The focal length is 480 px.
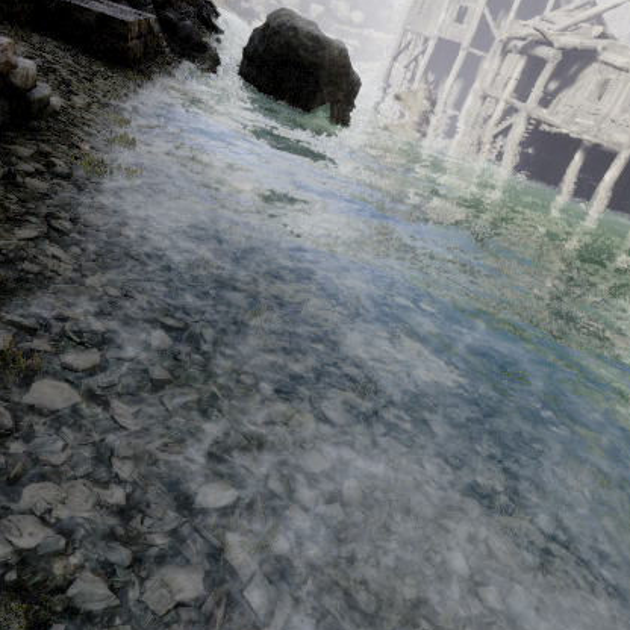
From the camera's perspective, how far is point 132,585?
209 centimetres

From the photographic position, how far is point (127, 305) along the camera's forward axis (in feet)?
12.9

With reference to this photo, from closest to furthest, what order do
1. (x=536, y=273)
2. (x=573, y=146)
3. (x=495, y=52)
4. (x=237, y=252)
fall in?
1. (x=237, y=252)
2. (x=536, y=273)
3. (x=573, y=146)
4. (x=495, y=52)

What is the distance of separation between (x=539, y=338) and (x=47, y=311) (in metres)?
6.76

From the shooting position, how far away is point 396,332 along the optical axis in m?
5.65

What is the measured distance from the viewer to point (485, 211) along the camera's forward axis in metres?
14.9

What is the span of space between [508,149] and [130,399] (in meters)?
25.1

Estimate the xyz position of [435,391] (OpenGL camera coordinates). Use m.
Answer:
(1.27, -0.82, -5.07)

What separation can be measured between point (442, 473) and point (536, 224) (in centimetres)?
1329

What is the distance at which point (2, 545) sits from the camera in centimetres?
201

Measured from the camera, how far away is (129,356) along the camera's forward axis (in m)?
3.41

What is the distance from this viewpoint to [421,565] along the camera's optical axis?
2924 mm

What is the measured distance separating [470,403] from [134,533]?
3.81m

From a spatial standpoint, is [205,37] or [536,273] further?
[205,37]

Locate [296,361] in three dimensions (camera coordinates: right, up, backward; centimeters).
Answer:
(-17, -44, -439)

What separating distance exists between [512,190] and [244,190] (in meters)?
13.9

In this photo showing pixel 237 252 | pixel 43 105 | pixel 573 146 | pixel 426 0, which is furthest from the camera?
pixel 426 0

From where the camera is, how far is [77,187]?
219 inches

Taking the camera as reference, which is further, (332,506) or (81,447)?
(332,506)

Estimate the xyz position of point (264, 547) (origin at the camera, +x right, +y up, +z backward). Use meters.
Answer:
(-0.28, -1.29, -2.57)

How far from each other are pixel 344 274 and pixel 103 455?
4793mm

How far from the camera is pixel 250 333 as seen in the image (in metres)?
4.46
